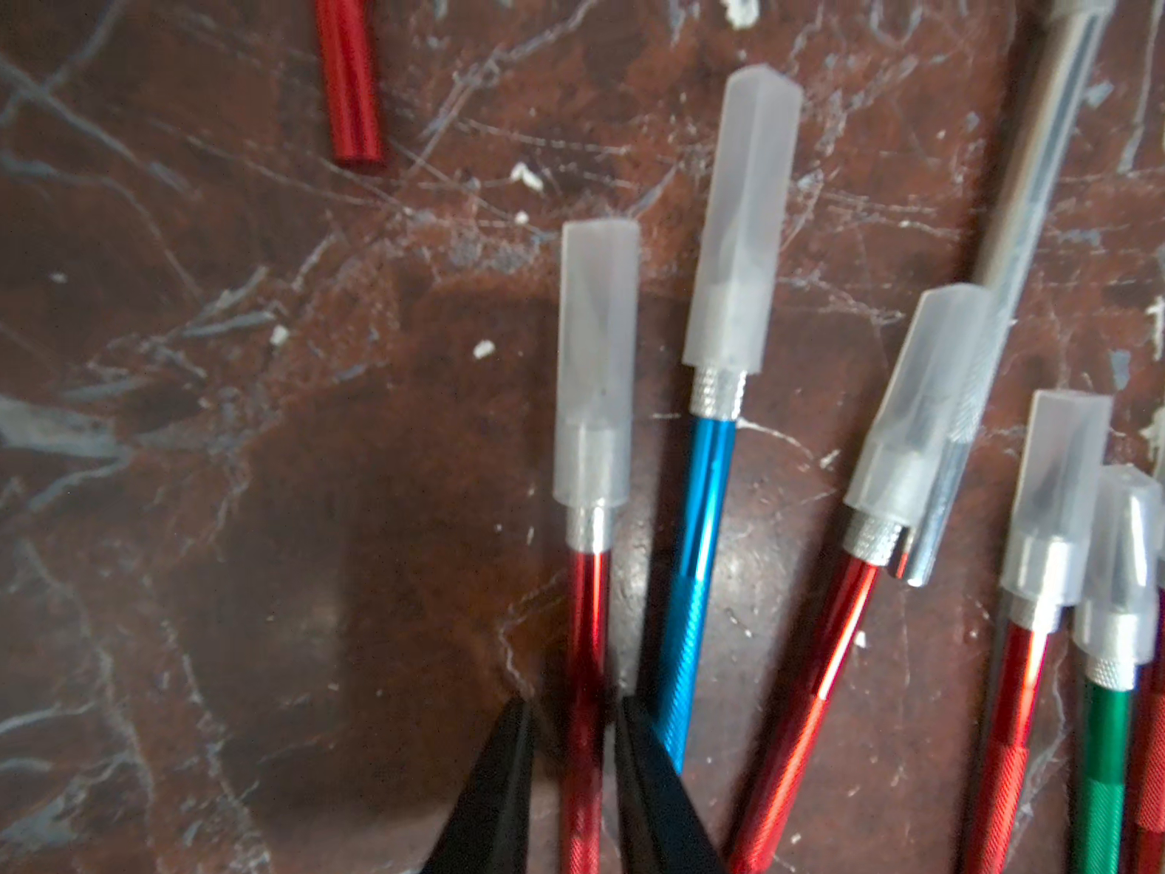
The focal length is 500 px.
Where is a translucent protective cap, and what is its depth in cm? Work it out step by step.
Position in the image: (735, 278)
Endpoints: (707, 212), (782, 224)
Size in the image = sqrt((782 - 707)**2 + (224 - 212)**2) = 76 px
Real size ~ 1.2 cm
Distance = focal length * real size / size in the image = 500 * 1.2 / 76 = 7.9 cm
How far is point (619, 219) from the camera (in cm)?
8.1
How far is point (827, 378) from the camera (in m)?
0.094
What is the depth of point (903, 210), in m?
0.090
